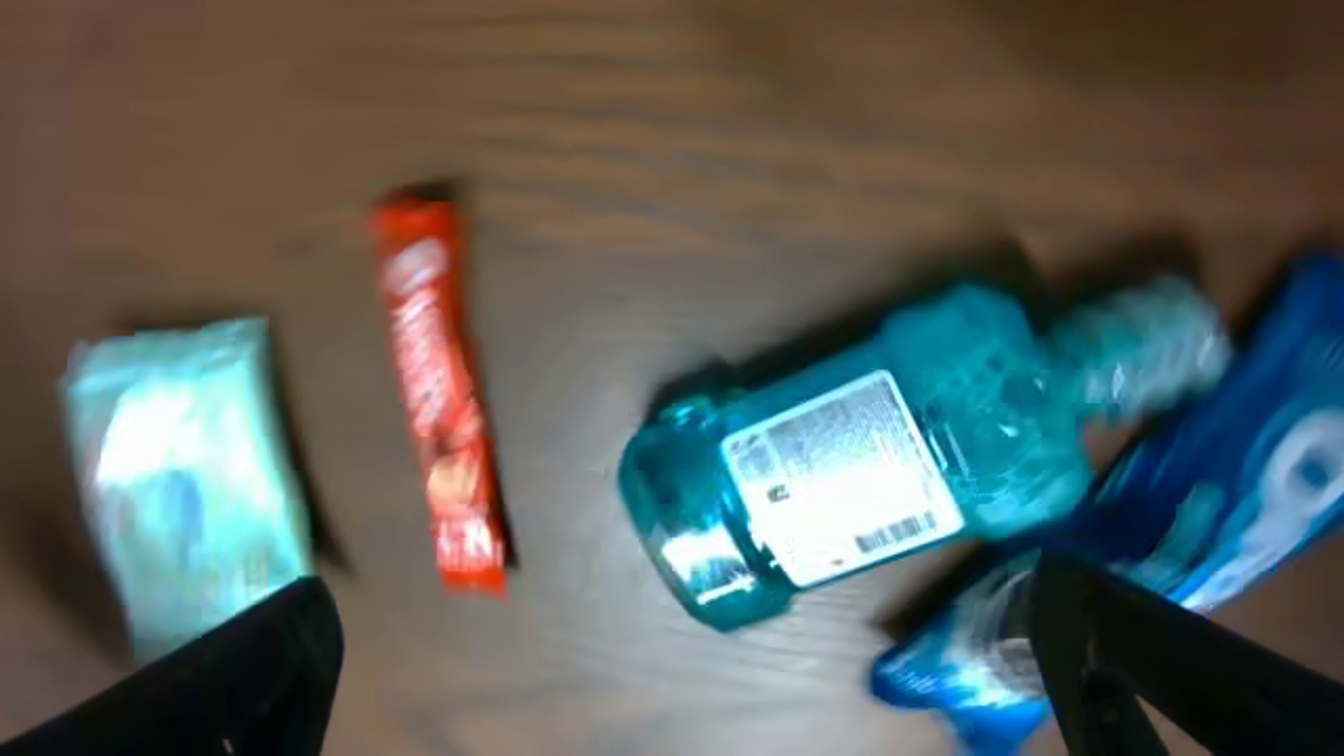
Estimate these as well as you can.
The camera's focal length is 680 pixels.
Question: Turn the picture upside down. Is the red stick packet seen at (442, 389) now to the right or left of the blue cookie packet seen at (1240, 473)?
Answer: Right

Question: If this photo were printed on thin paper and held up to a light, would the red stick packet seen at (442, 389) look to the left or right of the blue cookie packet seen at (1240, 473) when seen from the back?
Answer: Right

